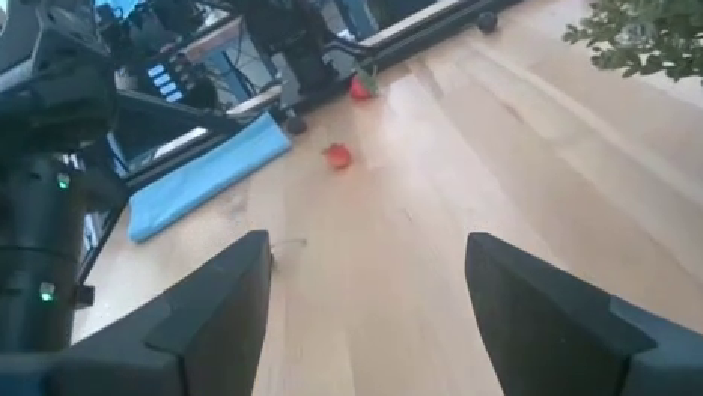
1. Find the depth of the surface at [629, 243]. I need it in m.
0.289 m
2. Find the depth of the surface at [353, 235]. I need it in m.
0.415 m
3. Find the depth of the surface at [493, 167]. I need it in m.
0.402 m
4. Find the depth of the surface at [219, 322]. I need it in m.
0.070 m
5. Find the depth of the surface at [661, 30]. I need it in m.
0.218 m
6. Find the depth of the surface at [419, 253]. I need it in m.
0.359 m
